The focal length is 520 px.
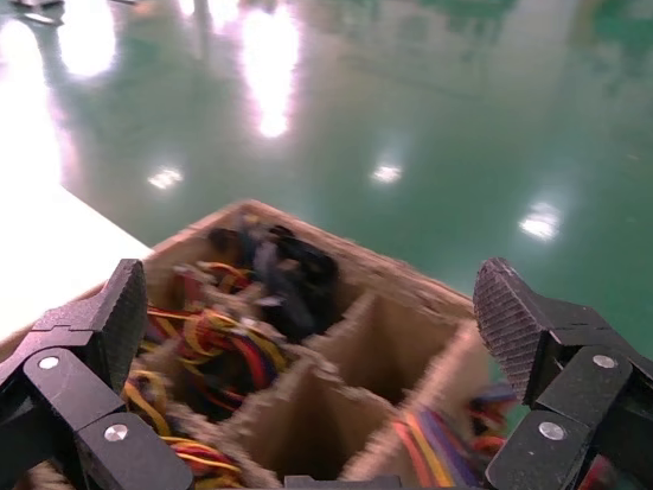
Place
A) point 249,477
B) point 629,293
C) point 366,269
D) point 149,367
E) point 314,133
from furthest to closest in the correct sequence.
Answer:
point 314,133 > point 629,293 > point 366,269 > point 149,367 > point 249,477

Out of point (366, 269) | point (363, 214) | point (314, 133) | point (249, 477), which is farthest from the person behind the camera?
point (314, 133)

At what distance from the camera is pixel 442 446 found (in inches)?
13.68

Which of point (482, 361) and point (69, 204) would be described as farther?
point (69, 204)

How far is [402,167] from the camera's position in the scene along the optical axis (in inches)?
101.21

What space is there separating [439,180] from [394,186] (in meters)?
0.215

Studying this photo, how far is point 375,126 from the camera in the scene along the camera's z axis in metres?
2.885

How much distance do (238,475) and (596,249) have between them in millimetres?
2087

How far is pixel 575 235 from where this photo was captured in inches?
84.85

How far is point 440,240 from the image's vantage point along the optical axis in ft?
7.031

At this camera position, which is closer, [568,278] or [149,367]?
[149,367]

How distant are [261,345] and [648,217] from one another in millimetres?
2333

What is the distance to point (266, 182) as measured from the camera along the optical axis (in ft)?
8.102

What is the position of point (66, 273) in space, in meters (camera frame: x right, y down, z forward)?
(-0.420, 0.046, 0.798)

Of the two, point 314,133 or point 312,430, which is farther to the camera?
point 314,133

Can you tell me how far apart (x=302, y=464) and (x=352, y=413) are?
0.085m

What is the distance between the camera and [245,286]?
470 millimetres

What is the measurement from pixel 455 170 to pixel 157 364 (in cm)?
232.5

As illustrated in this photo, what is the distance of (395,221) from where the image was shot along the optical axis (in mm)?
2236

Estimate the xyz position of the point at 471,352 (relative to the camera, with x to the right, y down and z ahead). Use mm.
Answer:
(102, 77, 379)

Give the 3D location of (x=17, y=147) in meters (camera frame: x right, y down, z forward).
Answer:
(-1.664, -0.525, 2.617)

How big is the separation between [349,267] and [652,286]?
6.094 feet

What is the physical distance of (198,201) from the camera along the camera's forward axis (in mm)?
2335
